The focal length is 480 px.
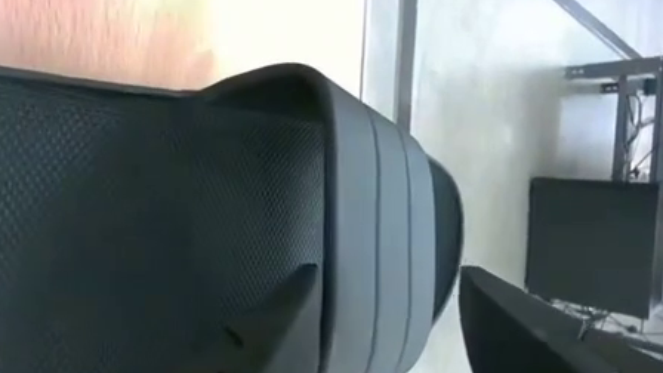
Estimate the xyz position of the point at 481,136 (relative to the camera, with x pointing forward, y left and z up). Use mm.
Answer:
(2033, -643, 211)

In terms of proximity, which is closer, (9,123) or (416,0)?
(9,123)

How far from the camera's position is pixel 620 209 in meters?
2.044

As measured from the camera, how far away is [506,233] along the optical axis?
7.367ft

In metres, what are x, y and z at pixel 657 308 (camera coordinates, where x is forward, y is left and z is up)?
(2.009, -1.432, -0.535)

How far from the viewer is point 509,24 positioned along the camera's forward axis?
2.125 m

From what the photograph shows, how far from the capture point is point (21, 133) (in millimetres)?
120

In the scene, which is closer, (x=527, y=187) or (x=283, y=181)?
(x=283, y=181)

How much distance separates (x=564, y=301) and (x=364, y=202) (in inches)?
95.86

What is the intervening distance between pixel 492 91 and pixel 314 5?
2027 millimetres

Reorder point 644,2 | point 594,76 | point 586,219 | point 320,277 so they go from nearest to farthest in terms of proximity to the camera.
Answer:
point 320,277, point 586,219, point 594,76, point 644,2

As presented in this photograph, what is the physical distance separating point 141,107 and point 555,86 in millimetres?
2708

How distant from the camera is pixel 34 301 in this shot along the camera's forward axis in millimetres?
129

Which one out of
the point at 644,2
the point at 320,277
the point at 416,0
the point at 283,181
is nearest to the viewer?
the point at 320,277

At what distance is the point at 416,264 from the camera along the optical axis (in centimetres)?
13.7

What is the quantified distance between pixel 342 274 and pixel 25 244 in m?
0.082

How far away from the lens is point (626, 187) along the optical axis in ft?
6.660

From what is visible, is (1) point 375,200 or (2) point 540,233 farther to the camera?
(2) point 540,233

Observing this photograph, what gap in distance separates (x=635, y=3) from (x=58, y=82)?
3910 mm

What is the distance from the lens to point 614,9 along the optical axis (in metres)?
2.933

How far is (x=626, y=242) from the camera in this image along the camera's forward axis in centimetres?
201.9

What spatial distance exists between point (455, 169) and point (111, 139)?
1.864 meters

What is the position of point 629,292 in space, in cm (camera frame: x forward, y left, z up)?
(200.3, -129.8, -46.0)
